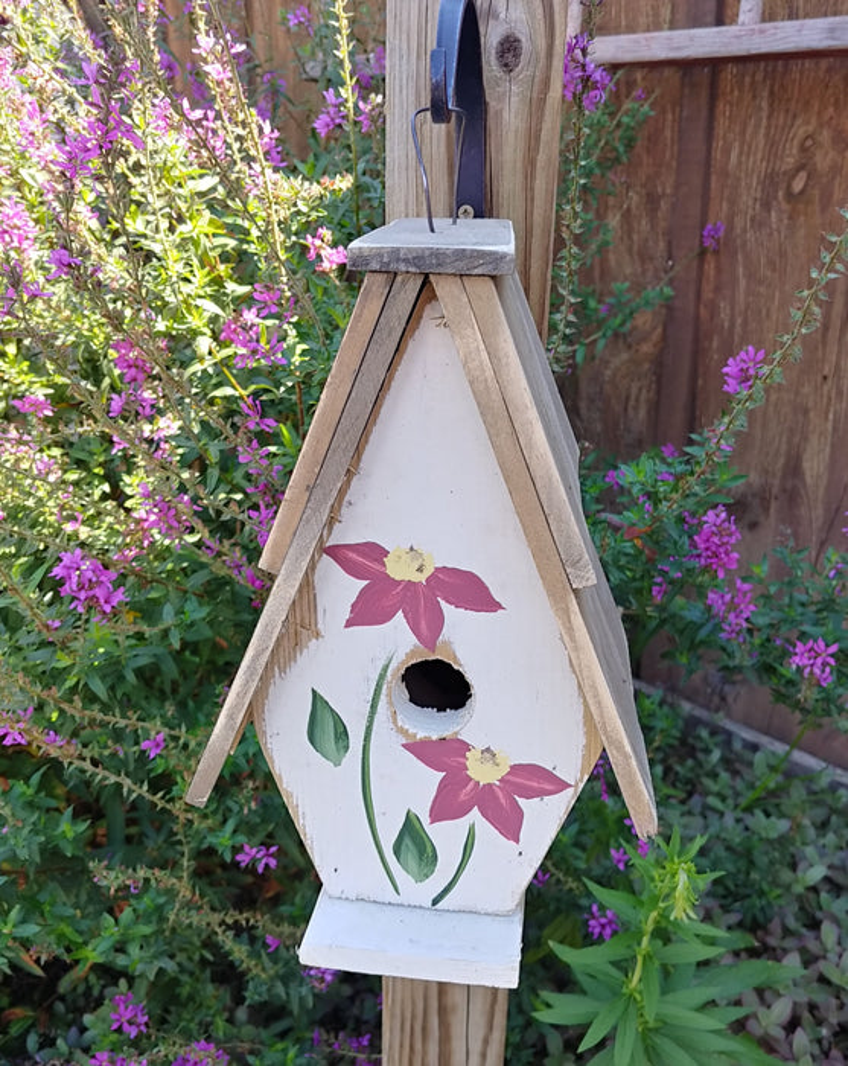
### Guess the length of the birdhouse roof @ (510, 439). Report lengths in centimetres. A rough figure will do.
29 cm

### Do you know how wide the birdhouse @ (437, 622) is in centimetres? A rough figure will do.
17 cm

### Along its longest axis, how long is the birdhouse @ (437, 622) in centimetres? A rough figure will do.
36 cm

